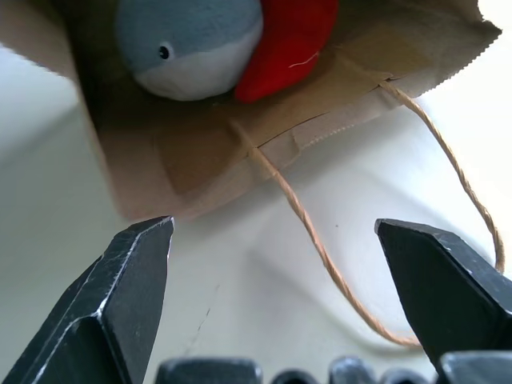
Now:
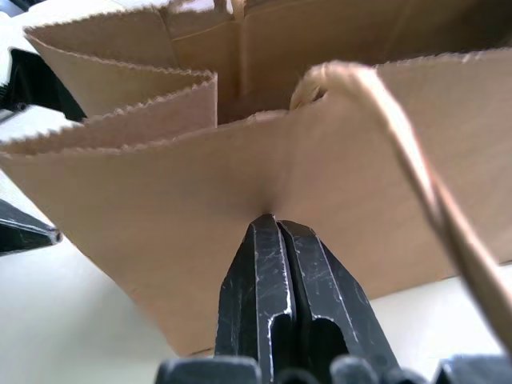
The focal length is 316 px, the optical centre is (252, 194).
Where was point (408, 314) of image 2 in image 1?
[314, 157]
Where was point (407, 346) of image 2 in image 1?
[316, 185]
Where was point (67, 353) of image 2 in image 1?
out of view
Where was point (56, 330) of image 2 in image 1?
out of view
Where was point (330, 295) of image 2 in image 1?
on the gripper
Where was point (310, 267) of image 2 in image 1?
on the gripper
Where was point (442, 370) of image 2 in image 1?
on the gripper
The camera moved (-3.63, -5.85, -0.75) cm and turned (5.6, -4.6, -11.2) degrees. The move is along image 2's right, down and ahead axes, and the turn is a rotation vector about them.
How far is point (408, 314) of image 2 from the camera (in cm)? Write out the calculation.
In image 1: (314, 157)
Lens distortion: small
Corrected for the turn = (314, 157) rotated by (-5.6, 4.6, 11.2) degrees = (343, 203)
Shift in y = 203 - 314 = -111 px
Pixels from centre = 203 - 194 = 9 px
Depth = (focal length × move down - pixels from centre × move ahead) / shift = (316 × (-5.85) - 9 × (-0.75)) / (-111) = (-1848.6 - (-6.75)) / (-111) = -1841.85 / (-111) = 16.6 cm
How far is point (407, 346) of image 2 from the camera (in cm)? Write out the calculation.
In image 1: (316, 185)
Lens distortion: small
Corrected for the turn = (316, 185) rotated by (-5.6, 4.6, 11.2) degrees = (341, 231)
Shift in y = 231 - 346 = -115 px
Pixels from centre = 231 - 194 = 37 px
Depth = (focal length × move down - pixels from centre × move ahead) / shift = (316 × (-5.85) - 37 × (-0.75)) / (-115) = (-1848.6 - (-27.75)) / (-115) = -1820.85 / (-115) = 15.8 cm
